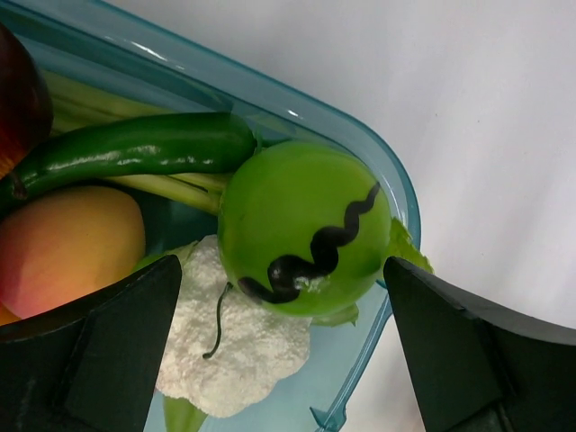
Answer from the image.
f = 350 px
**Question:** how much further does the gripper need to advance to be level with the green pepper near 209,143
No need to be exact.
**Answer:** 2 in from the fingertips.

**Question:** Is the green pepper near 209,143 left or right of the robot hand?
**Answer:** I'm going with left.

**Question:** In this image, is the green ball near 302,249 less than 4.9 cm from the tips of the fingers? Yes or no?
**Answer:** yes

